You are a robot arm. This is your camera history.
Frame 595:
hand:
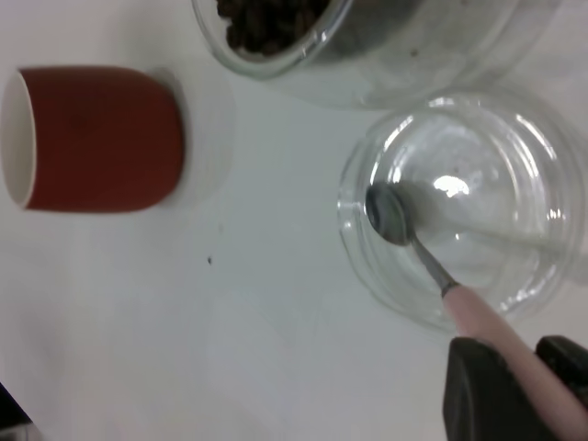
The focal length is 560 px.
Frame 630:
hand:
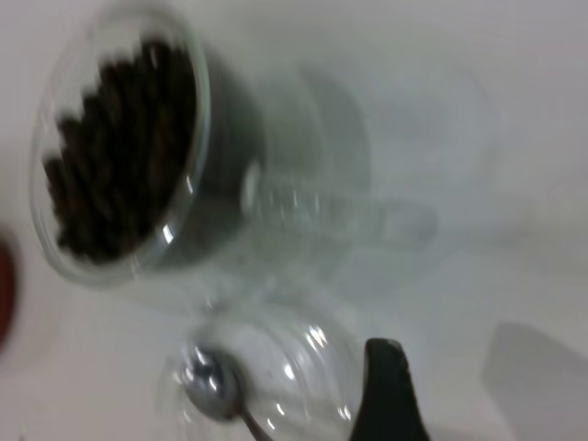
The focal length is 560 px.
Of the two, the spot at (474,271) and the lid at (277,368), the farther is the lid at (277,368).
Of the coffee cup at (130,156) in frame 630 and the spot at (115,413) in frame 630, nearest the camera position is the coffee cup at (130,156) in frame 630.
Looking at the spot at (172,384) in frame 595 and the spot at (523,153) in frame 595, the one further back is the spot at (172,384) in frame 595.
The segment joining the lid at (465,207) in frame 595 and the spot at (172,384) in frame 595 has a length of 26.8 cm.
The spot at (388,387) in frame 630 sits 10.0 cm from the camera.
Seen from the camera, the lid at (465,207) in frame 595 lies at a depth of 20.7 cm.
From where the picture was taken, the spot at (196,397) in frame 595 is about 37.2 cm away.
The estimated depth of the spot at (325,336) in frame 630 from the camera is 21.7 cm.
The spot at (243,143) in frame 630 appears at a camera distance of 18.3 cm.
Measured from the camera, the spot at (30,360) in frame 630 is 32.7 cm away.
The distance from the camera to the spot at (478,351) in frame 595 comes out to 11.4 cm.
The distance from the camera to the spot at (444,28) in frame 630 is 20.5 cm.
